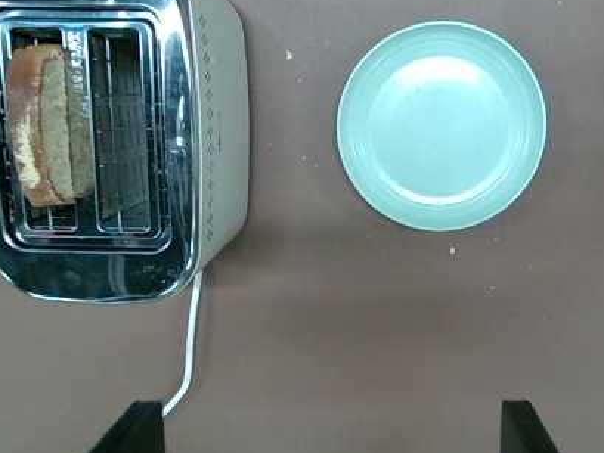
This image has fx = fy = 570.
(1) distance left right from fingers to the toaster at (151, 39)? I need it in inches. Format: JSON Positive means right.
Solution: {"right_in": -5.3}
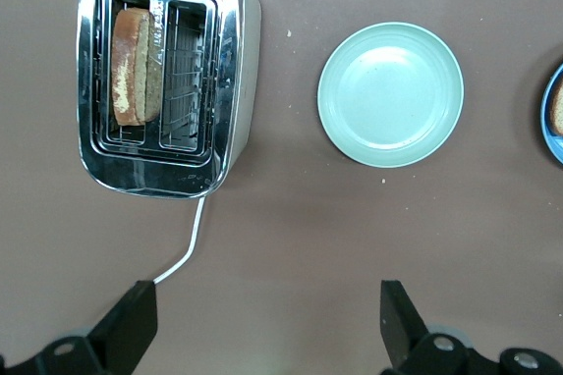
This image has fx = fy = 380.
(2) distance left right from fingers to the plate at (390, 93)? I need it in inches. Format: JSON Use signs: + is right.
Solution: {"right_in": 5.7}
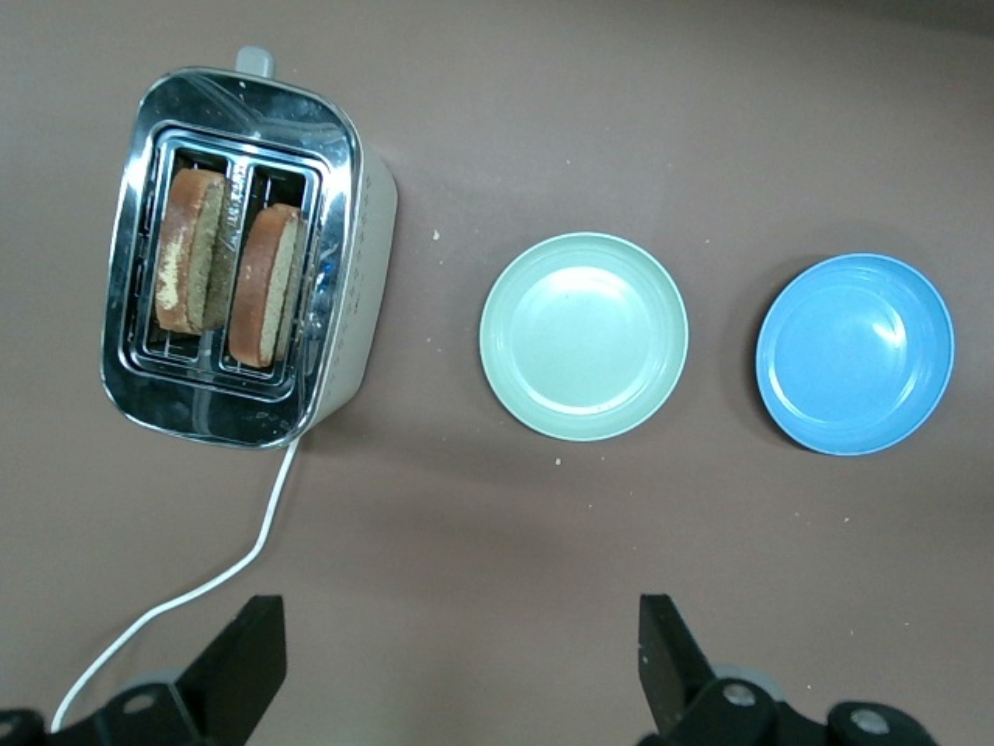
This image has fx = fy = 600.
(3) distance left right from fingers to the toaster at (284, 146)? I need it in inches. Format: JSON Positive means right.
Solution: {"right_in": -5.2}
